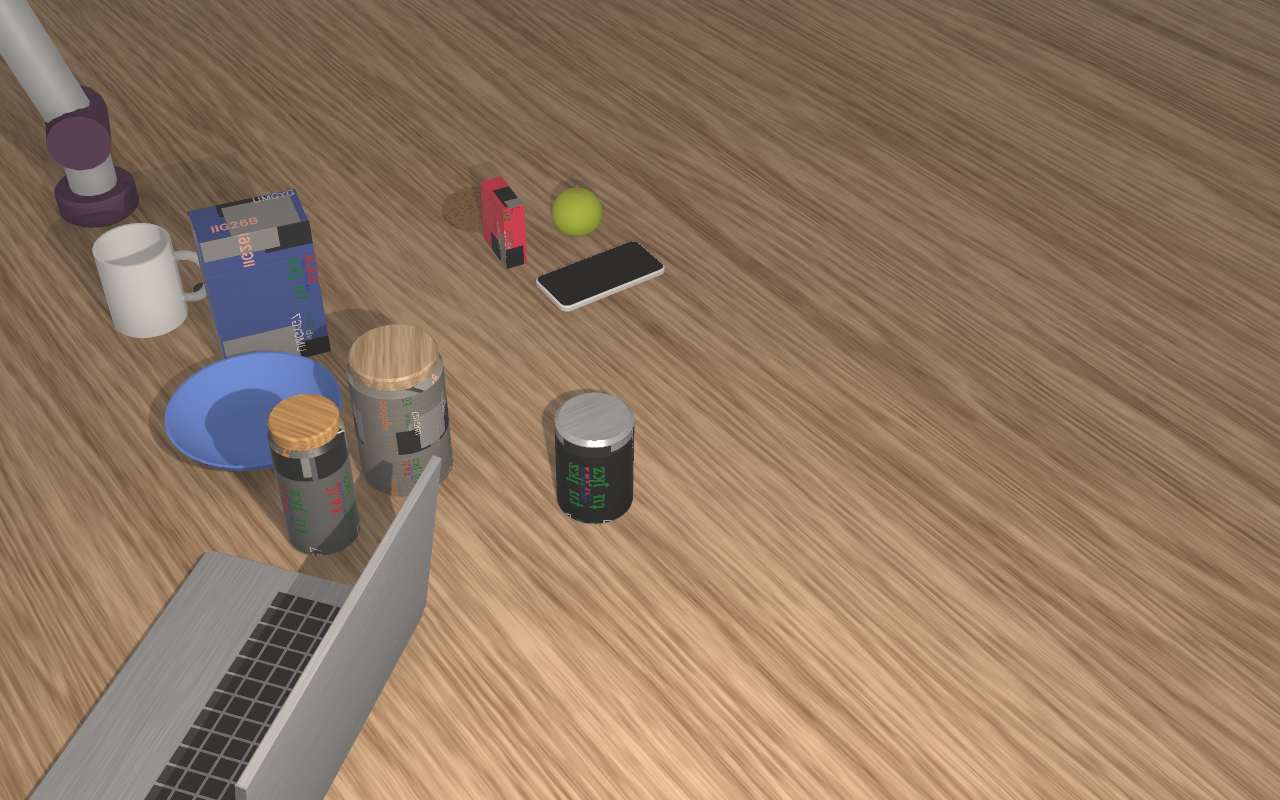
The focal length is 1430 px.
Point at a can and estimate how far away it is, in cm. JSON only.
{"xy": [594, 457], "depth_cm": 129.9}
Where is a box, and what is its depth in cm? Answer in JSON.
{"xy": [261, 275], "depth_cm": 145.2}
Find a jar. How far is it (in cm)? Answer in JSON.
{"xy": [313, 474], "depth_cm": 125.3}
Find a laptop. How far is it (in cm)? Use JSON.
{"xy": [247, 670], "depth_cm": 121.4}
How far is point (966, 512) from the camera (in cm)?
138.4
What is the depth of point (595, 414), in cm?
131.7
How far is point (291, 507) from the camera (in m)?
1.286
